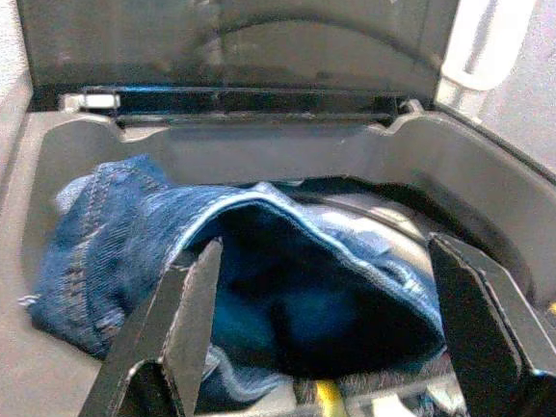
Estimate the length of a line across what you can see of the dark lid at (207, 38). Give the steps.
Real size ≈ 41.7 cm
Opposite edges: (25, 38), (448, 38)
Apparent size = 448 − 25 = 423 px
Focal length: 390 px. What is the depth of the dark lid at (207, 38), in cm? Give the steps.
Depth = focal length × real size ÷ apparent size = 390 × 41.7 ÷ 423 = 38.4 cm
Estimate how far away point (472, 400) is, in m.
0.080
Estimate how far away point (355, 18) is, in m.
0.396
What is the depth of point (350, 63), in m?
0.419
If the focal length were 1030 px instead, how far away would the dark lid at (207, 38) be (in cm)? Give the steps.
Depth = focal length × real size ÷ apparent size = 1030 × 41.7 ÷ 423 = 101.5 cm
